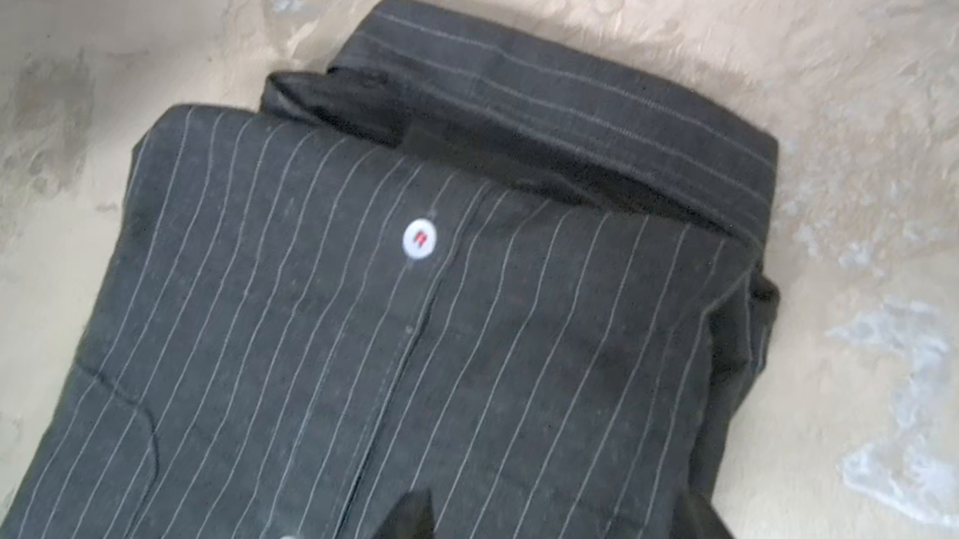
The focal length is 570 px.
**Question:** From the white button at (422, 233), is the gripper toward the right or left edge of the image?
**Answer:** Right

**Question:** Which way, up or down in the image, would the white button have to slide to end up at the grey pinstripe shirt at (303, 371)?
**Answer:** Down

**Question:** Based on this photo, does the grey pinstripe shirt at (303, 371) appear right of the end effector? Yes or no?
**Answer:** No

